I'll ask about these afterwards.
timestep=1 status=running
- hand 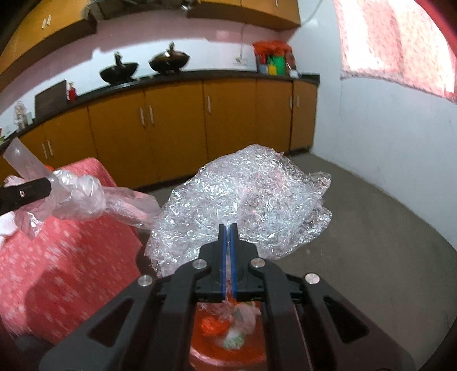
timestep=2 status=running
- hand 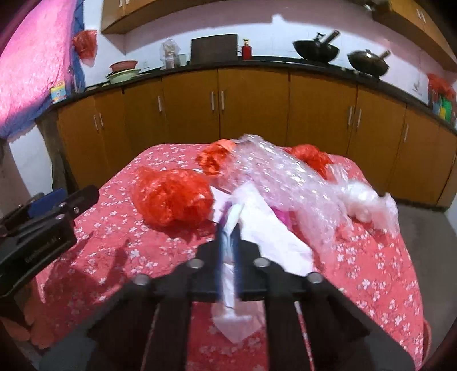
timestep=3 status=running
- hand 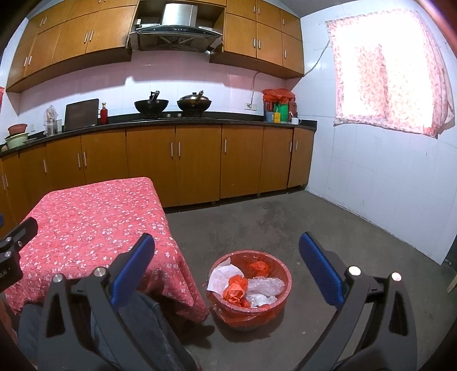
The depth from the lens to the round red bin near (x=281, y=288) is 49.8 centimeters.
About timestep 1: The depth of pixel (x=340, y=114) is 126.5 centimeters.
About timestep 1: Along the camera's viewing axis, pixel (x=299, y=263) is 66.1 centimeters out.
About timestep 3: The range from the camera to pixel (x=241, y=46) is 136.0 centimeters.
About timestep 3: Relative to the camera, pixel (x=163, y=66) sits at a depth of 145.0 centimeters.
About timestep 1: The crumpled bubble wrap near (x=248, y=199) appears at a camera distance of 14.4 centimeters.
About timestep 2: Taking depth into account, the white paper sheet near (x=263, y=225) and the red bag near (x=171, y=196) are 9.8 centimeters apart.
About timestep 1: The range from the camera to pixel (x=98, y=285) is 19.9 centimeters.
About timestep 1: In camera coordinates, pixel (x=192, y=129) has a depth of 111.3 centimeters.
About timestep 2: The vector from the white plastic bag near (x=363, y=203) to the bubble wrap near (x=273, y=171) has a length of 13.8 centimeters.
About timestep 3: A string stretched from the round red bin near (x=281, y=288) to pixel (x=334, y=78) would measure 204.4 centimeters.
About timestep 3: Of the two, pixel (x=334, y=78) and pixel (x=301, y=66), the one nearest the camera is pixel (x=334, y=78).
